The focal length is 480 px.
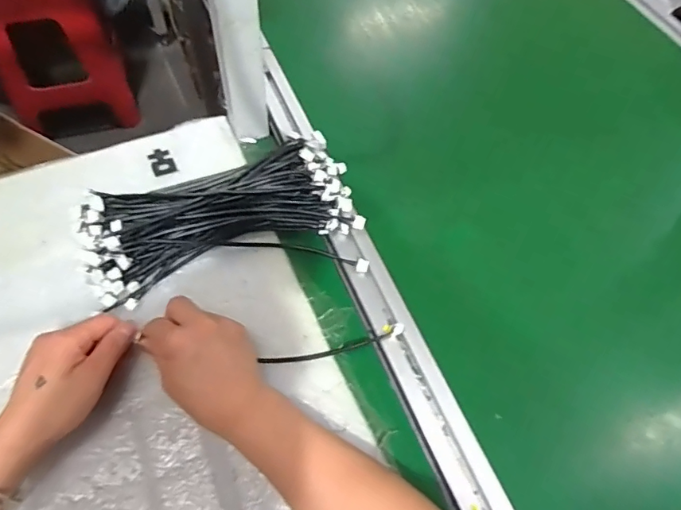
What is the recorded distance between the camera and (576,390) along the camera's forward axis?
0.545m

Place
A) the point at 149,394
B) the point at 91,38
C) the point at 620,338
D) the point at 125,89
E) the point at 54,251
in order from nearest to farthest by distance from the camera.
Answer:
the point at 149,394 < the point at 54,251 < the point at 620,338 < the point at 91,38 < the point at 125,89

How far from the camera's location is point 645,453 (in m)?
0.491

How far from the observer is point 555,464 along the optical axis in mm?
527

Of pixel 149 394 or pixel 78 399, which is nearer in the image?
pixel 78 399

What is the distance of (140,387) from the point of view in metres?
0.414

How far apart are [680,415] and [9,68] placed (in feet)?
5.618

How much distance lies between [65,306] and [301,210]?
0.802ft

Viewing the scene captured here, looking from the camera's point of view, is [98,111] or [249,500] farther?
[98,111]

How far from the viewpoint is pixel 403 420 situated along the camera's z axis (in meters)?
0.428

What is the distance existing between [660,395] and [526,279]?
0.182 meters

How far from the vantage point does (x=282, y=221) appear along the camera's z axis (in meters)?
0.515

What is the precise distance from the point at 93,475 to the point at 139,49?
6.360 ft

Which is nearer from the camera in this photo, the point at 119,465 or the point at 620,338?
the point at 119,465

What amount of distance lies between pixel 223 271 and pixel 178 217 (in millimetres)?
71

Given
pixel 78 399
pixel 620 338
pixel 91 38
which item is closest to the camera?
pixel 78 399

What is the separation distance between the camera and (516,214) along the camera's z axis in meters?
0.605

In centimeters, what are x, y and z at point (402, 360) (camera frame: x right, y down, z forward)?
(5.9, 10.0, 45.7)

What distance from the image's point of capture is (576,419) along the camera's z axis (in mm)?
536

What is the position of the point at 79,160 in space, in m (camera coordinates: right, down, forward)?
(-0.286, -0.104, 0.528)

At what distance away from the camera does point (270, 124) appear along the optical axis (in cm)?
59.1

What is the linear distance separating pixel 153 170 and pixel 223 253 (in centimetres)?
13.8

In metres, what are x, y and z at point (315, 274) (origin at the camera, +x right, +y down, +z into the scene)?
(-0.026, 0.020, 0.493)
